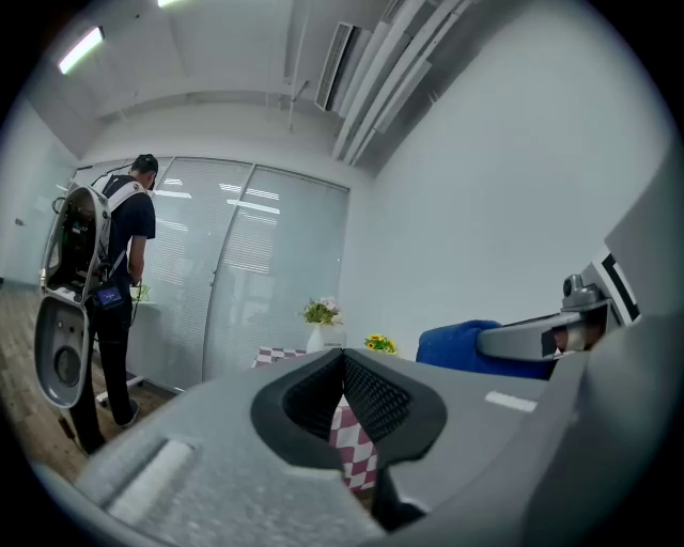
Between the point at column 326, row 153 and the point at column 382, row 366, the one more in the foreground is the point at column 382, row 366.
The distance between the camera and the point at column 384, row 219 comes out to 142 cm.
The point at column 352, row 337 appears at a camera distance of 140 cm.
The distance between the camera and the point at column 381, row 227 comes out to 146 cm.
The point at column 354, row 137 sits 145 cm from the camera.
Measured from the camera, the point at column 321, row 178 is 160 cm away.
